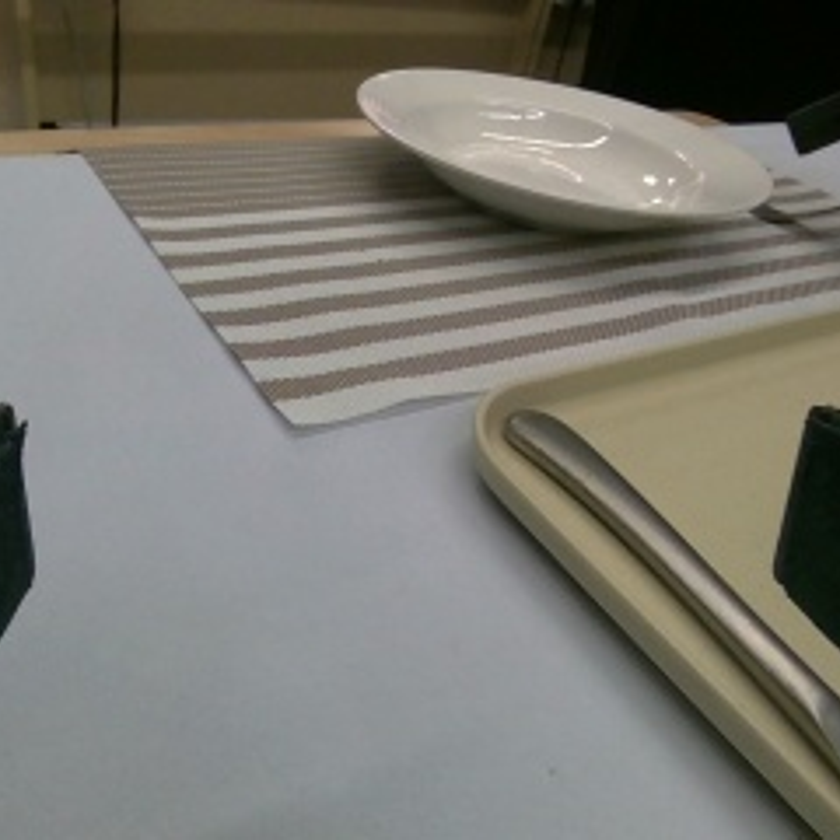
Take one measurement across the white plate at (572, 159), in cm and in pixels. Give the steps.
Physical size: about 18.5 cm
Edge pixels: (373, 120), (765, 198)
Size in the image = sqrt((765 - 373)^2 + (198 - 120)^2) = 400 px
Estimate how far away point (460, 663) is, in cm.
16.6
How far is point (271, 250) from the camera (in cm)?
31.6
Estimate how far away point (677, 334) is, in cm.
30.4
